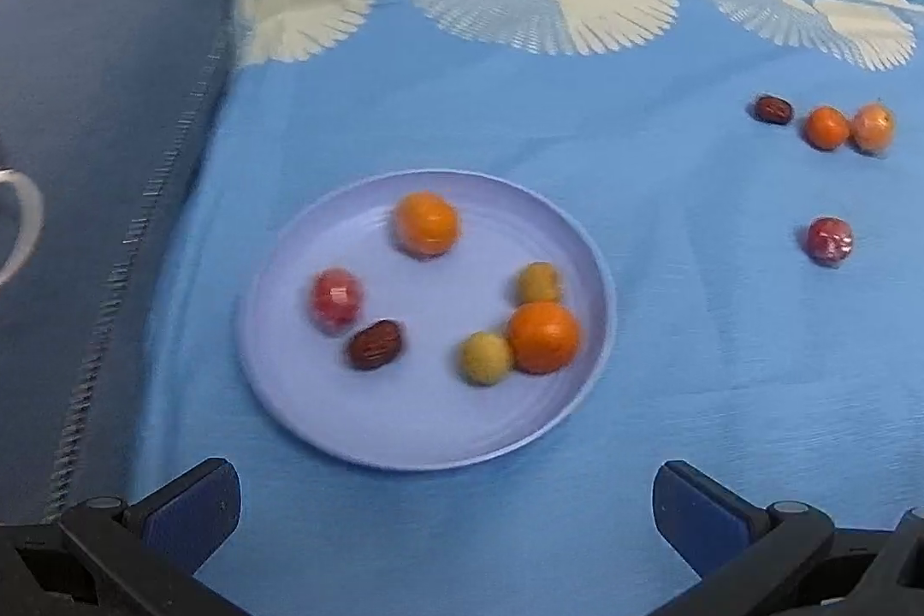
The direct distance between the plate near column 410, row 413 and the red fruit near column 334, row 301 works out to 2.9 inches.
The true width of the plate is 7.9 inches.
Measured from the camera, the blue cloth near column 843, row 390 is 12.4 inches away.
